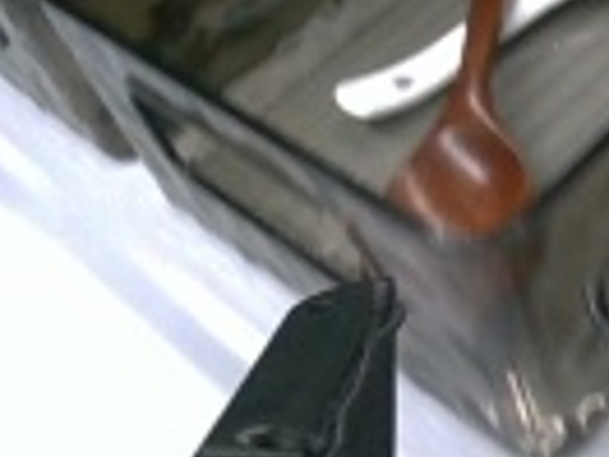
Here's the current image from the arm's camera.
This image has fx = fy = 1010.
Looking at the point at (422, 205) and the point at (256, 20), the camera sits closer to the point at (422, 205).
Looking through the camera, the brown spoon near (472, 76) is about 27 cm away.
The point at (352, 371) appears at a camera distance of 8 cm.
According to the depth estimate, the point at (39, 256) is 30 cm from the camera.
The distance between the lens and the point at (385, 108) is 29 cm.
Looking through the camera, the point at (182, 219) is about 30 cm away.
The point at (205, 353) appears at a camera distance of 26 cm.
